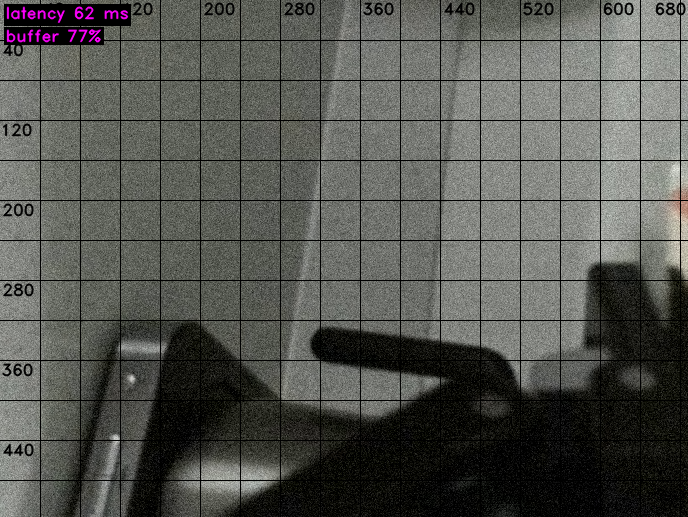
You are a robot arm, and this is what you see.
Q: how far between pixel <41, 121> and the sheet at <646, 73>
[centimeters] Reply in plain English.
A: A straight line from pixel <41, 121> to the sheet at <646, 73> would be 35.5 centimetres long.
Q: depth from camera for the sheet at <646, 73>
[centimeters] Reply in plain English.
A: Looking through the camera, the sheet at <646, 73> is about 17.0 centimetres away.
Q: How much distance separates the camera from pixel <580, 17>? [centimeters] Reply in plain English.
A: The scene depth at pixel <580, 17> is 84.8 centimetres.
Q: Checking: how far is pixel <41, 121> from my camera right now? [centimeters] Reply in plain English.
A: Pixel <41, 121> lies at roughly 47.1 centimetres from the camera.
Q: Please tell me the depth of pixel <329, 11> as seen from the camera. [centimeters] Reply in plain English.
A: Relative to the camera, pixel <329, 11> sits at a depth of 85.4 centimetres.
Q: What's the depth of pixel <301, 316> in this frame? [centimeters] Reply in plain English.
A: The distance between the lens and pixel <301, 316> is 79.9 centimetres.
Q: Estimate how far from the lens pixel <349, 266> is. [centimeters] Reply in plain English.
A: Seen from the camera, pixel <349, 266> lies at a depth of 80.5 centimetres.
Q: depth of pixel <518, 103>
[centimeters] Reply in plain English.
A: Relative to the camera, pixel <518, 103> sits at a depth of 83.3 centimetres.
